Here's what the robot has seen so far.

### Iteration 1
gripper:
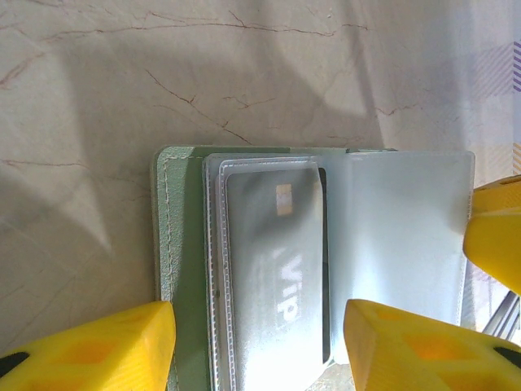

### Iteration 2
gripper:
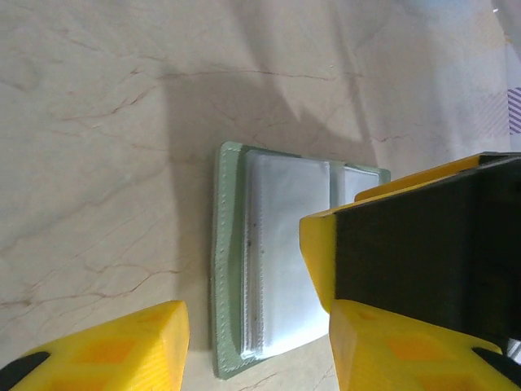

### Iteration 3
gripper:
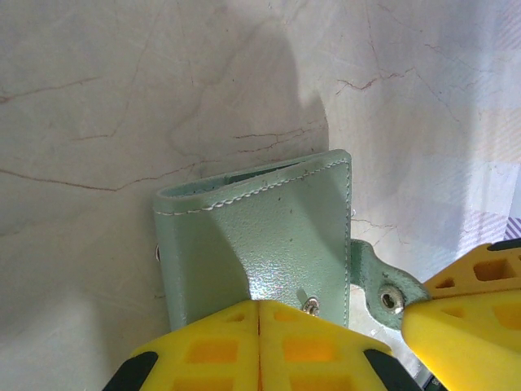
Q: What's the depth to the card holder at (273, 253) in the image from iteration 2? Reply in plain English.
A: Maybe 15.4 cm.
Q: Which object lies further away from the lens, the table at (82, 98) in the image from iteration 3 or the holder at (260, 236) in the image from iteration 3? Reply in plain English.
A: The holder is further away.
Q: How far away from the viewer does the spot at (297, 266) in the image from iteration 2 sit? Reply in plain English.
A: That's 16.5 cm.
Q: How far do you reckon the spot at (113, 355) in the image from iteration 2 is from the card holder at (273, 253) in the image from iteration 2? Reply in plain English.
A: Close to 9.7 cm.
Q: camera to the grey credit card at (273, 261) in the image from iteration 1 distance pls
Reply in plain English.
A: The grey credit card at (273, 261) in the image from iteration 1 sits about 11.4 cm away.
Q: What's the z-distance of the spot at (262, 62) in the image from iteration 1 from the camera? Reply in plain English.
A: 12.5 cm from the camera.
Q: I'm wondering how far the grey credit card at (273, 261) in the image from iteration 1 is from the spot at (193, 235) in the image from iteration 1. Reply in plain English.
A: Straight line: 3.4 cm.
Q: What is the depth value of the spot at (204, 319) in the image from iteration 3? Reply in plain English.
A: 7.7 cm from the camera.
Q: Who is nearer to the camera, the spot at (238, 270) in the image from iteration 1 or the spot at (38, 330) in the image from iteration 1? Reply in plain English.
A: The spot at (38, 330) in the image from iteration 1 is nearer the lens.
